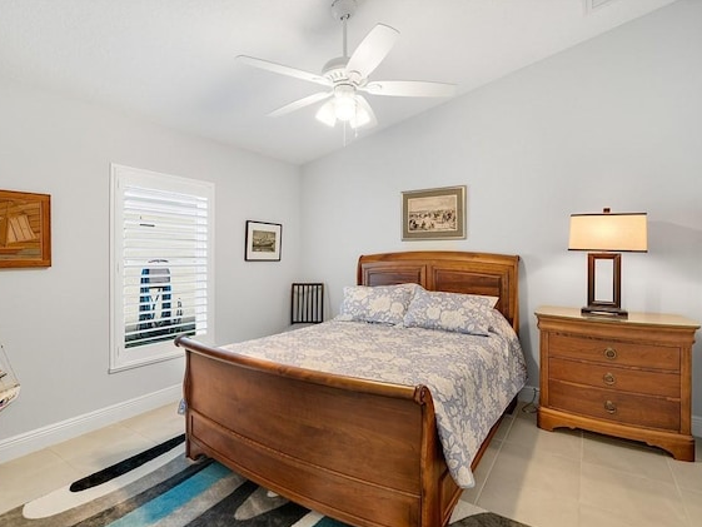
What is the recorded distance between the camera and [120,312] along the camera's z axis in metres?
3.05

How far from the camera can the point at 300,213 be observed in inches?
195

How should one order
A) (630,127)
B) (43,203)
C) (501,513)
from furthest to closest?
(630,127)
(43,203)
(501,513)

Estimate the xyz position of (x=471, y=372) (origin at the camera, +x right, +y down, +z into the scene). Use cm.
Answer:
(69, 62, 222)

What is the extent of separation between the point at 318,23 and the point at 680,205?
2.93m

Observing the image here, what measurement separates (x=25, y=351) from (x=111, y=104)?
1.86m

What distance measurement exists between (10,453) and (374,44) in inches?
130

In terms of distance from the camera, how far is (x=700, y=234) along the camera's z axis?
2884mm

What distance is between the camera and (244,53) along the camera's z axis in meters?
2.58

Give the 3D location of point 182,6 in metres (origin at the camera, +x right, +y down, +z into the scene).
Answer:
(-0.94, -1.43, 2.12)

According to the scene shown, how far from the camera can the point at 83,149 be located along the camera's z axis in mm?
2800

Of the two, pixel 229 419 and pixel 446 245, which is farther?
pixel 446 245

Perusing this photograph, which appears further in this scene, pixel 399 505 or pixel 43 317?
pixel 43 317

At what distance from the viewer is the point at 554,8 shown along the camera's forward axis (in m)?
2.77

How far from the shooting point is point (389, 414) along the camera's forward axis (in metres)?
1.68

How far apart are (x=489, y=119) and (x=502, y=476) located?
301 cm

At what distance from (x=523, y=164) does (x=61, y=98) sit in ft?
12.2

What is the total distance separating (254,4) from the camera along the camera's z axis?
2.19 metres

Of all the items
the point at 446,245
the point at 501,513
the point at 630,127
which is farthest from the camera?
the point at 446,245

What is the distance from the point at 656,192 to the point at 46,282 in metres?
4.53

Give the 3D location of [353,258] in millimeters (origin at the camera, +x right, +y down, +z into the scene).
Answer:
(25, -57, 4533)

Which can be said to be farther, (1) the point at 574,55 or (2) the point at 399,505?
(1) the point at 574,55

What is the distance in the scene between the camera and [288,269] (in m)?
4.76
